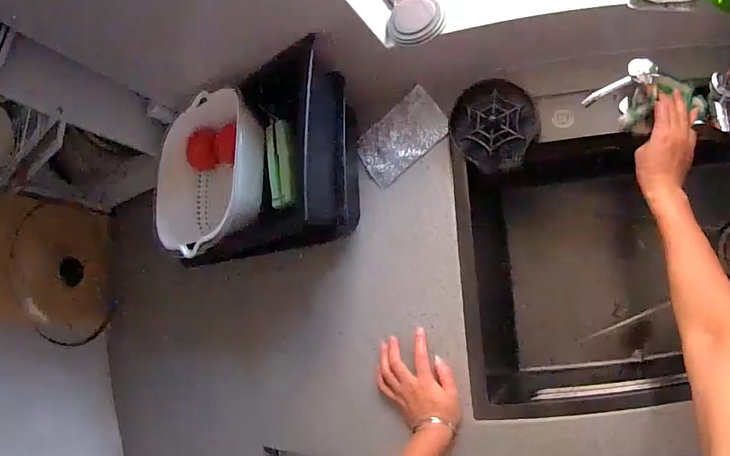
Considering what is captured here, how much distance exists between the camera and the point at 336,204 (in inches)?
21.99

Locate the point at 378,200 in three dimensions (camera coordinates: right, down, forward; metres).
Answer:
(0.019, -0.040, 0.647)

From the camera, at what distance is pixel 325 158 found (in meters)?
0.564

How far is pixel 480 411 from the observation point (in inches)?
21.17

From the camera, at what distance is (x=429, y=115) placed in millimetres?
623

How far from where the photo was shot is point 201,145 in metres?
0.649

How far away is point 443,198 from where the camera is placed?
59.7 centimetres

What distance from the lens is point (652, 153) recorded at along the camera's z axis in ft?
1.406

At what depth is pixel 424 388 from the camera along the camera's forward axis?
550 mm

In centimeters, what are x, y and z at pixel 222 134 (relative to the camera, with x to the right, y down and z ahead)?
(-22.1, -13.4, 62.2)

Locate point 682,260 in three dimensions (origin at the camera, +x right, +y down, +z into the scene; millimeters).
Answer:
(320, 37, 358)

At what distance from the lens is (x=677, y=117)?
16.80 inches
